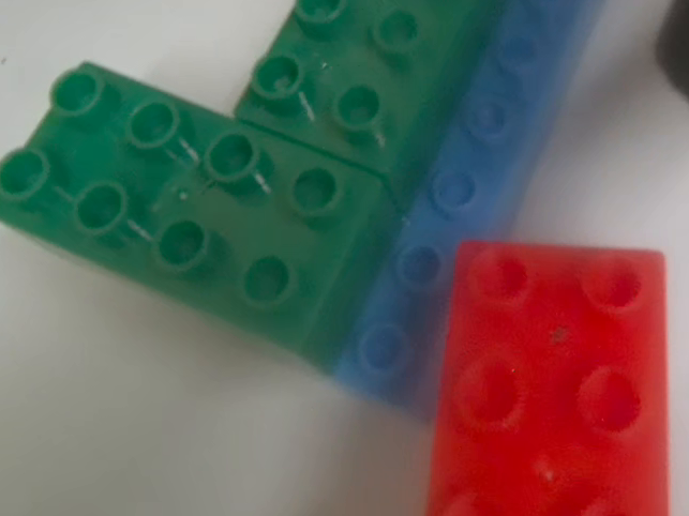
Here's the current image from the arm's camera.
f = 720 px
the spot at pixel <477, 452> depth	3.7 in
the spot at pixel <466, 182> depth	5.7 in
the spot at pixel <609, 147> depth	6.1 in
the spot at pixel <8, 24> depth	8.2 in
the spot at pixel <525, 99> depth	5.8 in
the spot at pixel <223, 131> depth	5.6 in
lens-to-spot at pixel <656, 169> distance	5.9 in
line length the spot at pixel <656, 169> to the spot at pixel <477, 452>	3.4 in
